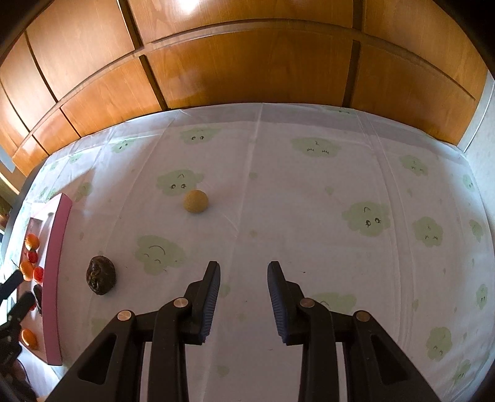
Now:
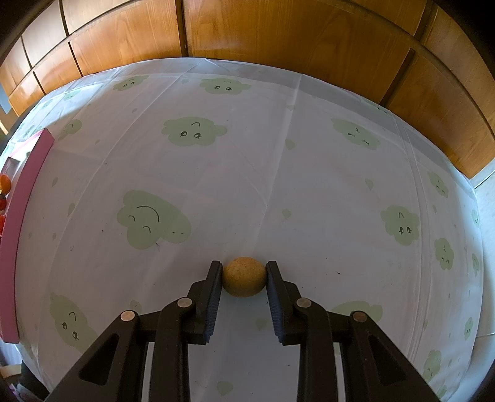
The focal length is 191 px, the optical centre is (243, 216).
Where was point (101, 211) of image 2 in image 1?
[123, 253]
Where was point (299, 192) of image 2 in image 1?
[262, 214]
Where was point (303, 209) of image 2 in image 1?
[267, 227]
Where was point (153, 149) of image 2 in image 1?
[152, 202]
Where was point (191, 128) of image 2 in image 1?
[178, 181]
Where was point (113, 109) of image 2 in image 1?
[116, 171]
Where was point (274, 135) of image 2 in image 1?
[240, 171]
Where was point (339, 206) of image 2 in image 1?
[298, 217]
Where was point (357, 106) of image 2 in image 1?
[317, 118]
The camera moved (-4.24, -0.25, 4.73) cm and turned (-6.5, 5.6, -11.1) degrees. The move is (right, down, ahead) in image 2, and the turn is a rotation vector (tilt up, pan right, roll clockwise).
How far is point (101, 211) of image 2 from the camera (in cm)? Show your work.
Same point in image 1: (123, 253)
Lens distortion: too large to triangulate
Estimated depth ≈ 13.0 cm
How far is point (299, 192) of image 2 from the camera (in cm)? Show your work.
Same point in image 1: (262, 214)
Lens distortion: small
Corrected for the turn = (262, 214) rotated by (6.5, -5.6, 11.1) degrees = (246, 194)
Shift in x = 246 − 299 = -53 px
Pixels from centre = 246 − 243 = 3 px
Depth = (focal length × move right − pixels from centre × move ahead) / shift = (191 × (-4.24) − 3 × 4.73) / (-53) = (-809.84 − 14.19) / (-53) = -824.03 / (-53) = 15.5 cm
